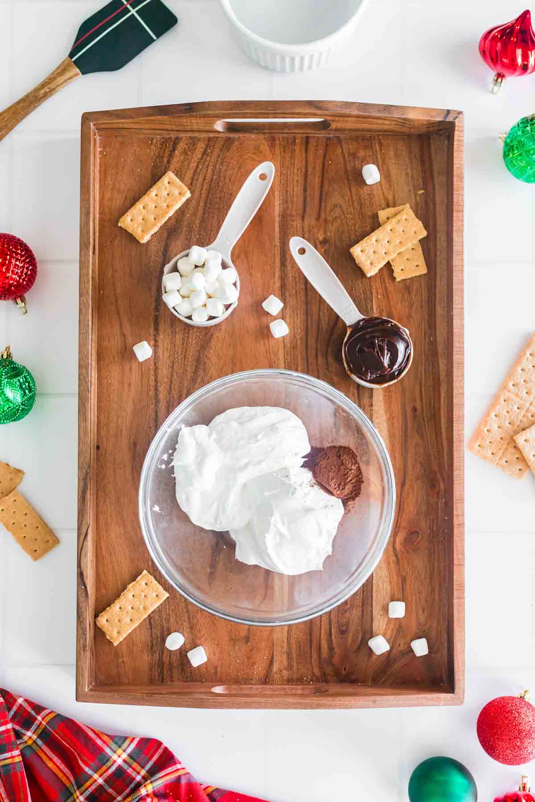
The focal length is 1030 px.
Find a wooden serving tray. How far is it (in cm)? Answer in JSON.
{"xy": [308, 347], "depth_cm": 91.3}
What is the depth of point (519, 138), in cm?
92.5
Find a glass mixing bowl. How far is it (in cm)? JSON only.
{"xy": [216, 550], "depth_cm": 88.8}
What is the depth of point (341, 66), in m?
0.965
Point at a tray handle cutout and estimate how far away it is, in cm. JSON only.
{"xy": [273, 125], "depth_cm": 90.5}
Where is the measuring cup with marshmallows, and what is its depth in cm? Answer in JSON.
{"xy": [224, 246], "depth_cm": 90.6}
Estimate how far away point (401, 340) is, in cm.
88.0
